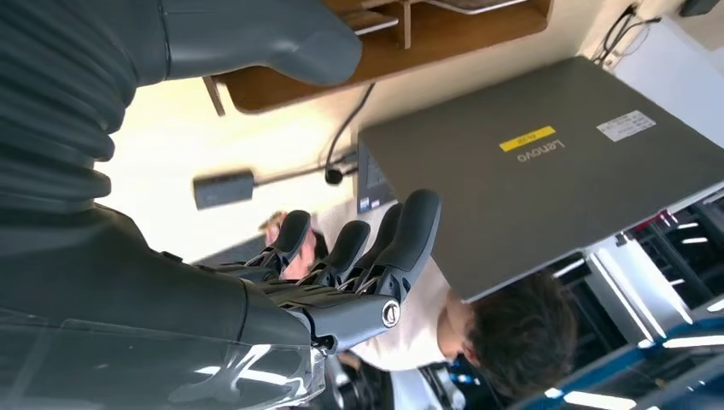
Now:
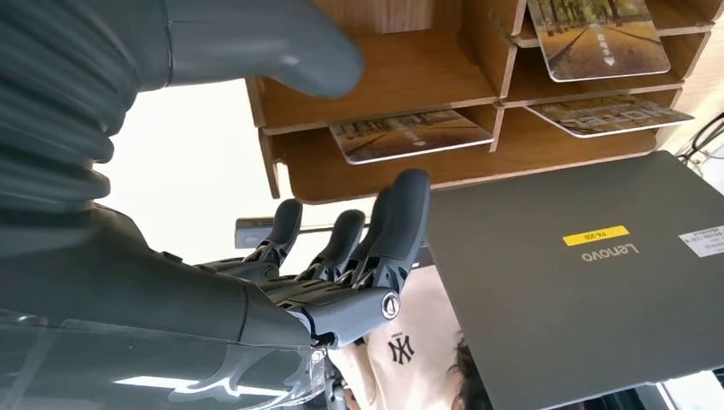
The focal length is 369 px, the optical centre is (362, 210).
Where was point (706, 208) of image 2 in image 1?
[615, 98]
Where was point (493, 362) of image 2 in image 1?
[451, 258]
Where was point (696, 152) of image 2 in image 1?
[608, 54]
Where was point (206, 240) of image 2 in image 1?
[166, 207]
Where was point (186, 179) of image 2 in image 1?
[133, 143]
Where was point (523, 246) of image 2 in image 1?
[466, 158]
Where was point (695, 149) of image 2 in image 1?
[607, 50]
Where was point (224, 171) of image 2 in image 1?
[170, 129]
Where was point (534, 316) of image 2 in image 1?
[482, 215]
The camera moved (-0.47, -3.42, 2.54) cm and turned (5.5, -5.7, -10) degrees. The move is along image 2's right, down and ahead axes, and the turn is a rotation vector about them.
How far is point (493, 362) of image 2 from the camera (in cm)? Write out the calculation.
Match in image 1: (451, 258)
Lens distortion: small
Corrected for the turn = (451, 258) rotated by (-5.5, 5.7, 10) degrees = (479, 315)
Shift in y = 315 - 362 = -47 px
Pixels from centre = 315 - 210 = 105 px
Depth = (focal length · move down - pixels from centre · move ahead) / shift = (369 · (-3.42) - 105 · 2.54) / (-47) = (-1261.98 - 266.7) / (-47) = -1528.68 / (-47) = 32.5 cm
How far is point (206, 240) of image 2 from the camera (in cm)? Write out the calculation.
Match in image 1: (166, 207)
Lens distortion: small
Corrected for the turn = (166, 207) rotated by (-5.5, 5.7, 10) degrees = (211, 212)
Shift in y = 212 - 240 = -28 px
Pixels from centre = 212 - 210 = 2 px
Depth = (focal length · move down - pixels from centre · move ahead) / shift = (369 · (-3.42) - 2 · 2.54) / (-28) = (-1261.98 - 5.08) / (-28) = -1267.06 / (-28) = 45.3 cm
